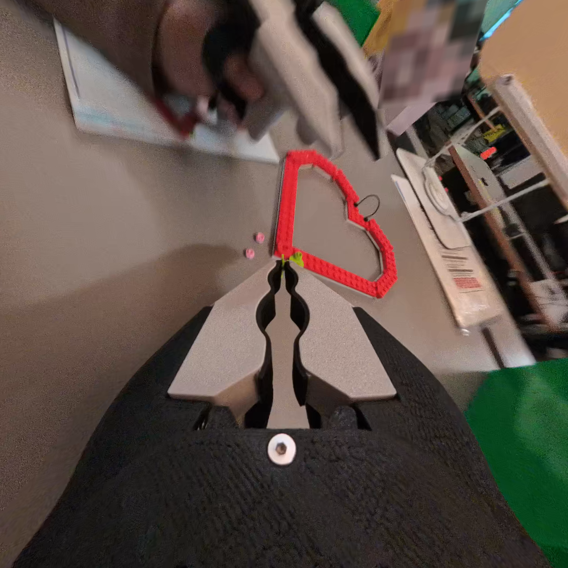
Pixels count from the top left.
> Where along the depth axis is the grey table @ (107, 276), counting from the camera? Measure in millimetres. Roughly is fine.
138 mm from the camera.
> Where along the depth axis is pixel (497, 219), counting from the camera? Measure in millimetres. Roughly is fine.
1339 mm from the camera.
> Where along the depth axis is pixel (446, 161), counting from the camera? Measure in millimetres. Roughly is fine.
3807 mm from the camera.
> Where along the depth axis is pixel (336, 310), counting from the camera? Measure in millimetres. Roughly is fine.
94 mm from the camera.
